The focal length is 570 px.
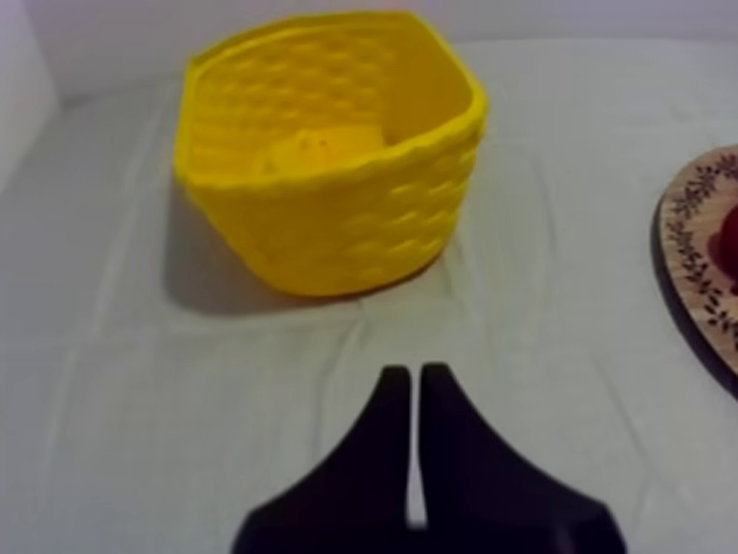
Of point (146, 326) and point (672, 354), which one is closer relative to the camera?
point (672, 354)

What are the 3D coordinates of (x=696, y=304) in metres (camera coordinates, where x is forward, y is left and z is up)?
(0.330, -0.214, -0.018)

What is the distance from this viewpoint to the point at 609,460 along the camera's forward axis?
279 mm

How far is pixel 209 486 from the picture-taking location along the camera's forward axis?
0.301m

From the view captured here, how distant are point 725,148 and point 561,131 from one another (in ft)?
0.534

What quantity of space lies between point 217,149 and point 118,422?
0.220m

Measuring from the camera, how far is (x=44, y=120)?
65.9 centimetres

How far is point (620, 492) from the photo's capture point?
264 millimetres

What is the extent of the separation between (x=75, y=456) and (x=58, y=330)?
0.126m

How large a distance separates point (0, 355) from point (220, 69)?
301mm

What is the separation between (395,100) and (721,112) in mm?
366

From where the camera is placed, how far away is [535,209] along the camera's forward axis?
441 millimetres

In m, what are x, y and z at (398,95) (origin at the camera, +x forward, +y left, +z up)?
(0.483, -0.025, 0.160)

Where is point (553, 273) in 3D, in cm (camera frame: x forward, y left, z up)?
(38.8, -12.9, 0.3)

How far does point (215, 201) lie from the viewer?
316 mm

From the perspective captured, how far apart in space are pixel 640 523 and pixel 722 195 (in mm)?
299

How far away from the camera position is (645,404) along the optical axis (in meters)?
0.299

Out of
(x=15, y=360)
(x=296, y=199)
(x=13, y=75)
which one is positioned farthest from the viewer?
(x=13, y=75)

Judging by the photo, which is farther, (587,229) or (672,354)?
(587,229)

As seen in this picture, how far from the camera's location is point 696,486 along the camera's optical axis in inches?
10.06

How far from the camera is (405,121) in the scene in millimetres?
482

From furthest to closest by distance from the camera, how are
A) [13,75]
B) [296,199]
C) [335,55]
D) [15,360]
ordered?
1. [13,75]
2. [335,55]
3. [15,360]
4. [296,199]

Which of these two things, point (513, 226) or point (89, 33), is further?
point (89, 33)
